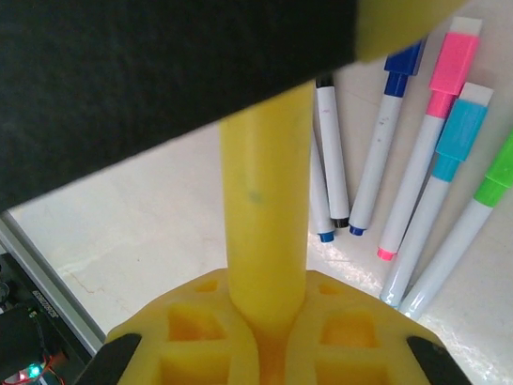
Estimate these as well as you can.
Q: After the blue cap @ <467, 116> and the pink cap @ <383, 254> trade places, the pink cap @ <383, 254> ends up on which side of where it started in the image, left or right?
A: right
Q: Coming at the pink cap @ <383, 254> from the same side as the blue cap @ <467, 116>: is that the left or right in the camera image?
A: right
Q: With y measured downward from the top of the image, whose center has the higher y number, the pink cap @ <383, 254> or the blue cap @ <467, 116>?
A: the pink cap
